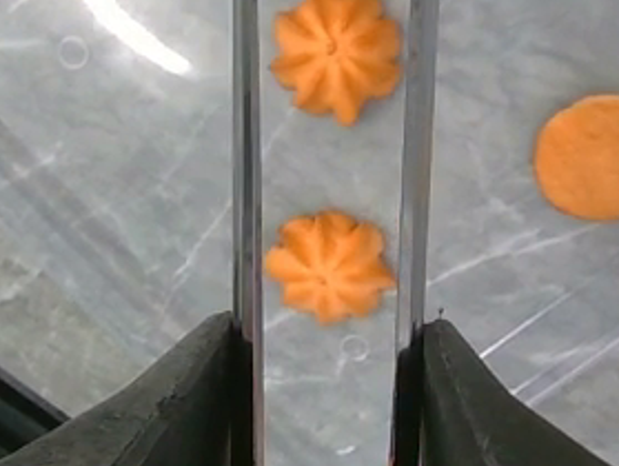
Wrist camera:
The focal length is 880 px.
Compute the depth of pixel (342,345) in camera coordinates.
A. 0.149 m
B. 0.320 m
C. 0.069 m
B. 0.320 m
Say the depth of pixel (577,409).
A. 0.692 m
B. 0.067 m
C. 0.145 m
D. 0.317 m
D. 0.317 m
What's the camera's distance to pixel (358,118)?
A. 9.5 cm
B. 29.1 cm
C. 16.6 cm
B. 29.1 cm
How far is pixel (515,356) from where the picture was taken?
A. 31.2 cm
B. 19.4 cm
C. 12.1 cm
A. 31.2 cm
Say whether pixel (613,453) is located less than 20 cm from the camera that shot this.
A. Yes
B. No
B. No
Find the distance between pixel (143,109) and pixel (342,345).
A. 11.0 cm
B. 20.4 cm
A. 11.0 cm
